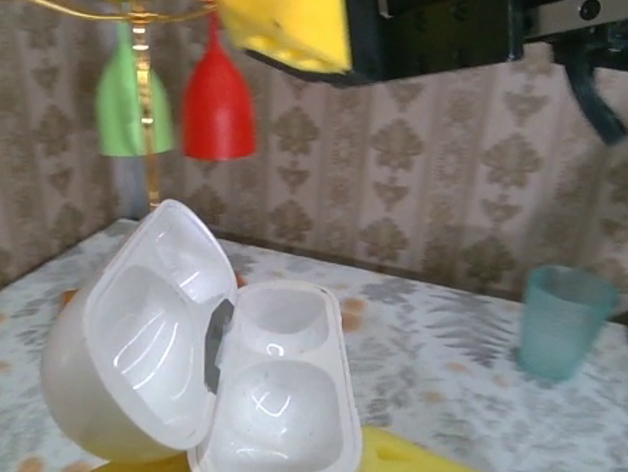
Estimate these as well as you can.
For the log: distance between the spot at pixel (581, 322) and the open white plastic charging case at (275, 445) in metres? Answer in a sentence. The actual distance between the spot at pixel (581, 322) and the open white plastic charging case at (275, 445) is close to 0.529 meters.
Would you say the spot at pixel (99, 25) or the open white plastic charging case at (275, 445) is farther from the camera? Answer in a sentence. For the spot at pixel (99, 25) versus the open white plastic charging case at (275, 445), the deeper object is the spot at pixel (99, 25).
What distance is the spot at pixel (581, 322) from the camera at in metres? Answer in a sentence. The spot at pixel (581, 322) is at a depth of 0.529 meters.
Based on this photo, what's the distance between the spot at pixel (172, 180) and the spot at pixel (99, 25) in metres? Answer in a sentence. The distance separating the spot at pixel (172, 180) and the spot at pixel (99, 25) is roughly 0.248 meters.
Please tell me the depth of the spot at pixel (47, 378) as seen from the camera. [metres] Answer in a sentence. The estimated depth of the spot at pixel (47, 378) from the camera is 0.057 meters.
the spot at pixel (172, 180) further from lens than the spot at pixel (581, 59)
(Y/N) Y
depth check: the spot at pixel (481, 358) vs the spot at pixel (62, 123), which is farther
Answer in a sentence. Between the spot at pixel (481, 358) and the spot at pixel (62, 123), the more distant from the lens is the spot at pixel (62, 123).
